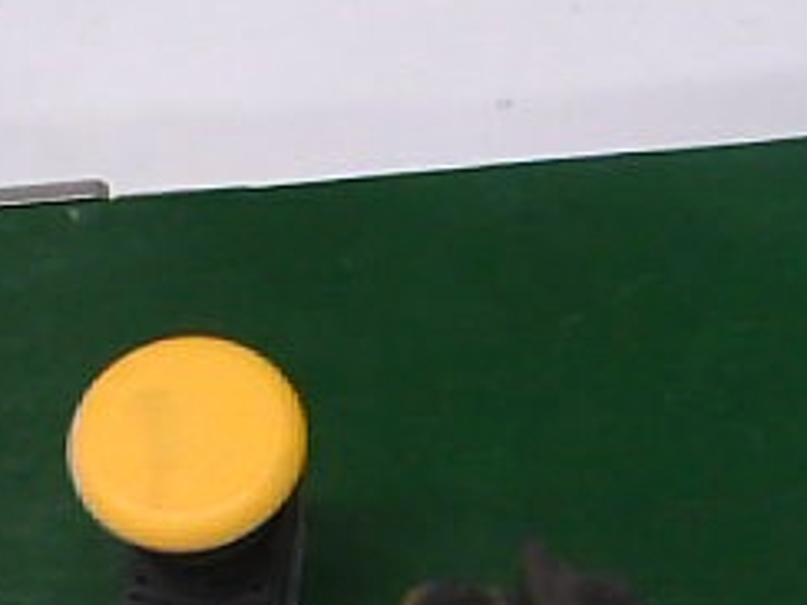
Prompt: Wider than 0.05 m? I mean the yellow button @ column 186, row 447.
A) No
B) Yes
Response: A) No

